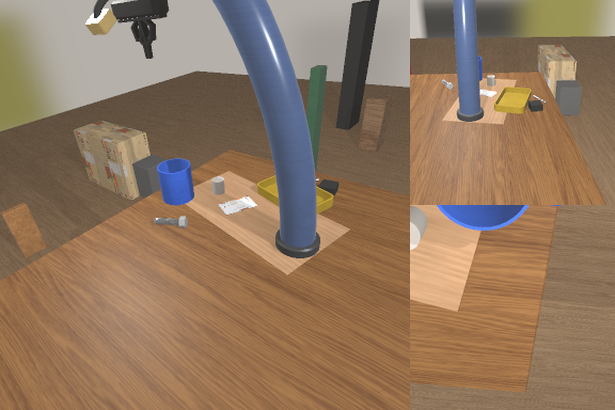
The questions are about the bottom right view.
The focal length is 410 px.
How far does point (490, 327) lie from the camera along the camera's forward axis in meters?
0.522

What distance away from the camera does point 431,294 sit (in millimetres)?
494

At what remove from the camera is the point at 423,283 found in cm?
48.6

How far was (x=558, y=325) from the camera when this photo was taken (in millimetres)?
1509

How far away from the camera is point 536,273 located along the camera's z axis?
47.8 centimetres
